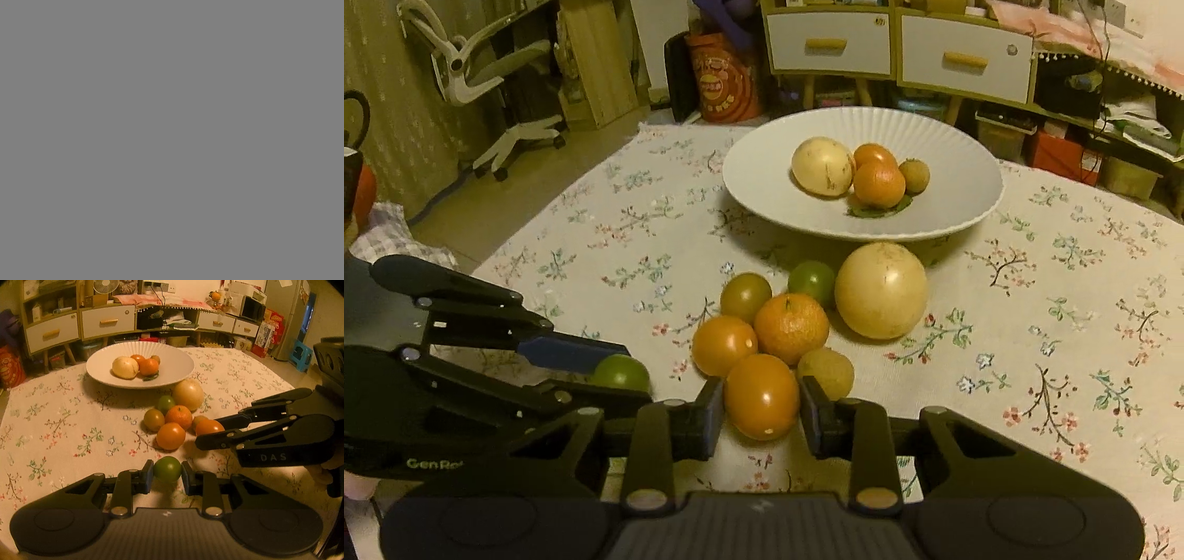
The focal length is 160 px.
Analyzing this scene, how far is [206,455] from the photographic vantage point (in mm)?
204

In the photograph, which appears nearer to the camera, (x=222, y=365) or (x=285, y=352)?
(x=222, y=365)

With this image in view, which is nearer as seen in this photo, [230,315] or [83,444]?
[83,444]

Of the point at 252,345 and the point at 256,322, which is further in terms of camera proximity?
the point at 252,345

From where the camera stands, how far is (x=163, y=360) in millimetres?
335

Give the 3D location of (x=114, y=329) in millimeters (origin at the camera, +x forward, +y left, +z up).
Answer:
(895, 357, 661)

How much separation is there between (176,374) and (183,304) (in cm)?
110.1

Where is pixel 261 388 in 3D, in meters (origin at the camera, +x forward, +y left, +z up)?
(0.347, -0.242, 0.100)

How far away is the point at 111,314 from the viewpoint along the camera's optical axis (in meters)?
0.80

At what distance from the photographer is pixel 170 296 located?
942 mm

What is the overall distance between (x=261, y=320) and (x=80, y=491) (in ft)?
7.01

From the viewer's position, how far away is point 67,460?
168 mm

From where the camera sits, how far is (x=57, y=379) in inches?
11.08

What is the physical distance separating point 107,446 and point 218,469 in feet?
0.47

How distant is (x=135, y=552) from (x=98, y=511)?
26 millimetres

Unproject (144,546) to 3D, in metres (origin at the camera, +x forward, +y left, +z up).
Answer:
(0.040, 0.007, -0.037)

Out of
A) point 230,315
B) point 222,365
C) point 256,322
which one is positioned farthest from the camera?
point 256,322

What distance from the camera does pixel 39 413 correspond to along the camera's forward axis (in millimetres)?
209

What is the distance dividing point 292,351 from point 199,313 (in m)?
1.90

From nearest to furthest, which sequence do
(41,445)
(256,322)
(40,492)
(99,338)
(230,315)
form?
(40,492)
(41,445)
(99,338)
(230,315)
(256,322)

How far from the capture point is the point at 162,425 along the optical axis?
0.698ft

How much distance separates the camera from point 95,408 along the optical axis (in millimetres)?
233

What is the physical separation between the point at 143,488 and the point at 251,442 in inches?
3.40
